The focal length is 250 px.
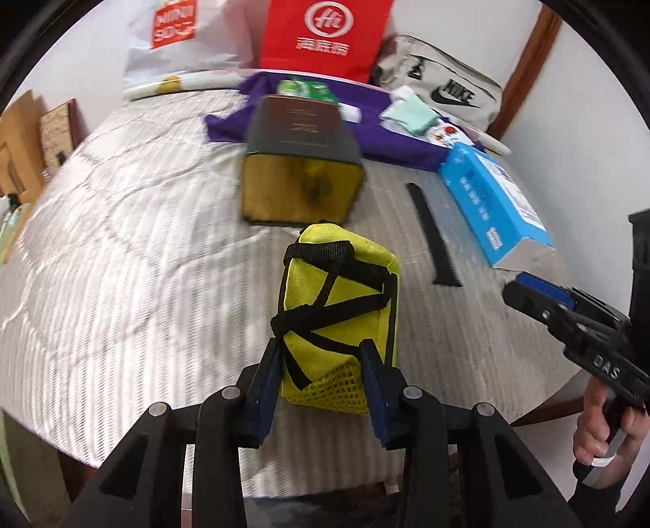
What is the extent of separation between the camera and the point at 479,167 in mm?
215

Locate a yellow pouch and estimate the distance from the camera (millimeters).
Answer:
(337, 301), 134 millimeters

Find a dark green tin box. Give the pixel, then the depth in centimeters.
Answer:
(303, 163), 13.5 centimeters

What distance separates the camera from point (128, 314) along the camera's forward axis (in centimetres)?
12.5

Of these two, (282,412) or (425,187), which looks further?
(425,187)

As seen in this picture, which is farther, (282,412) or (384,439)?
(282,412)

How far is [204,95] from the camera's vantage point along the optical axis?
0.294 m

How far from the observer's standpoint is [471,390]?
14.9 cm

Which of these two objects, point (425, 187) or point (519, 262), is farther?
point (425, 187)

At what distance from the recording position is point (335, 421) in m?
0.125

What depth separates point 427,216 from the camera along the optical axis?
23.1cm

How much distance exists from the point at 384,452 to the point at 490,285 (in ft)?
0.607

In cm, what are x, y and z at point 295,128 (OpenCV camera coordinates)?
(-1.8, -10.6, 14.7)

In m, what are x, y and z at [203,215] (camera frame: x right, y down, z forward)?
(-0.091, -0.052, 0.173)

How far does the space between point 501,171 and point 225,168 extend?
12.68 inches

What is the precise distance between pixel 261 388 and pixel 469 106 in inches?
25.67

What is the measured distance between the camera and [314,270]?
0.137 m

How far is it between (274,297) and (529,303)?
0.565 ft

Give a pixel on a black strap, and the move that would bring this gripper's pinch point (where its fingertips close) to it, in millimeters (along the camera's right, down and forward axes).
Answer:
(433,232), offset (108, -83, 90)

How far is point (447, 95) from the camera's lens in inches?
14.83
